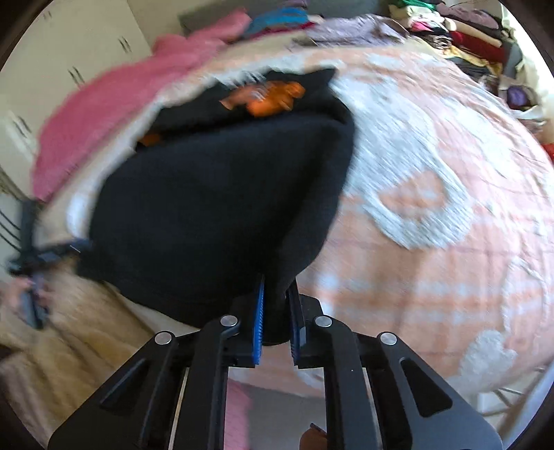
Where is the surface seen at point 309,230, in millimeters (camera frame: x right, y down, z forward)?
(21, 2, 134)

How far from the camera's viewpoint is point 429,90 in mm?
241

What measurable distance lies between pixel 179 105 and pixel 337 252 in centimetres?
46.6

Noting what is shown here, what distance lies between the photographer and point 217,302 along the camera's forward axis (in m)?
0.140

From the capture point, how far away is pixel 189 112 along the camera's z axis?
33.2cm

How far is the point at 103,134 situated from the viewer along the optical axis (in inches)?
22.48

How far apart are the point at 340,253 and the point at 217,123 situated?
24.5 centimetres

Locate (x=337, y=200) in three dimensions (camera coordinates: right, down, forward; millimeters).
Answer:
(45, -20, 150)

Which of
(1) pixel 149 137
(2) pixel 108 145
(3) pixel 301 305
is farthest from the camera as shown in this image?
(2) pixel 108 145

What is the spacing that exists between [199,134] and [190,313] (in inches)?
8.98

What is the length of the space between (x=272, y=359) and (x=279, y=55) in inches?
30.89

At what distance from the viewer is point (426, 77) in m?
0.278

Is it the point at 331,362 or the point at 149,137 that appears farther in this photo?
the point at 149,137

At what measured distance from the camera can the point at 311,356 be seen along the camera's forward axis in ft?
0.205

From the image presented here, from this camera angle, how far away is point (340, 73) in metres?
0.336

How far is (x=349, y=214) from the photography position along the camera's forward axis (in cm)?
16.1

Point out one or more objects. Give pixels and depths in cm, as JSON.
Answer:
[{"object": "garment", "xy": [215, 200], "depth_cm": 17.7}]

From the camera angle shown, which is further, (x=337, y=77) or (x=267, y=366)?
(x=337, y=77)
